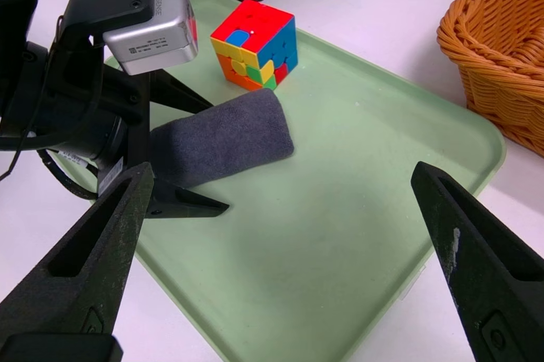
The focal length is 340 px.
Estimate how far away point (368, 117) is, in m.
0.301
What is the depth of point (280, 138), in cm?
26.9
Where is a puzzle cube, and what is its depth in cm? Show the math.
Pixel: (254, 35)
Opposite edges: (228, 16), (288, 73)
Apparent size = √((288 - 228)² + (73 - 16)²) = 83 px
Real size ≈ 7.6 cm
Depth = focal length × real size / apparent size = 340 × 7.6 / 83 = 31.1 cm
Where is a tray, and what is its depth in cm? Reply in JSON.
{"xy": [284, 273], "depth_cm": 25.1}
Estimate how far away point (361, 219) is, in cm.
25.9
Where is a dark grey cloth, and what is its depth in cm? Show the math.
Pixel: (213, 144)
Opposite edges: (208, 108), (229, 175)
Apparent size = √((229 - 208)² + (175 - 108)²) = 70 px
Real size ≈ 5.8 cm
Depth = focal length × real size / apparent size = 340 × 5.8 / 70 = 28.2 cm
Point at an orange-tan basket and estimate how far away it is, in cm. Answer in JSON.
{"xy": [511, 38], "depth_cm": 28.7}
